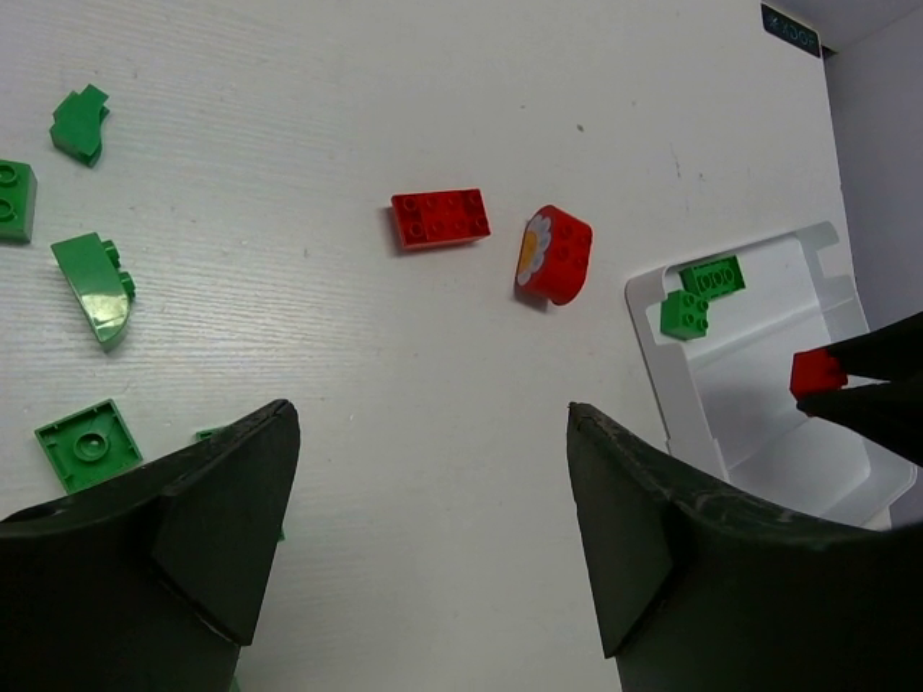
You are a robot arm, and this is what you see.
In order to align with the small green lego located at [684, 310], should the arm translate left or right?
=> right
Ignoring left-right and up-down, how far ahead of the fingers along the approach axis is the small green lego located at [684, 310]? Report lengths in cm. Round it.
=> 23 cm
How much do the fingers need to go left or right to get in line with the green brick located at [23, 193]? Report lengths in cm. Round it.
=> left 19 cm
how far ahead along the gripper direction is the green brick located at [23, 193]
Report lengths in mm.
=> 132 mm
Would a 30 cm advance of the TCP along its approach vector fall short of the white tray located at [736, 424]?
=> no
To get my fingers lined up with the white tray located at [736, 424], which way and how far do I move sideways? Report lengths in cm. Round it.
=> right 25 cm
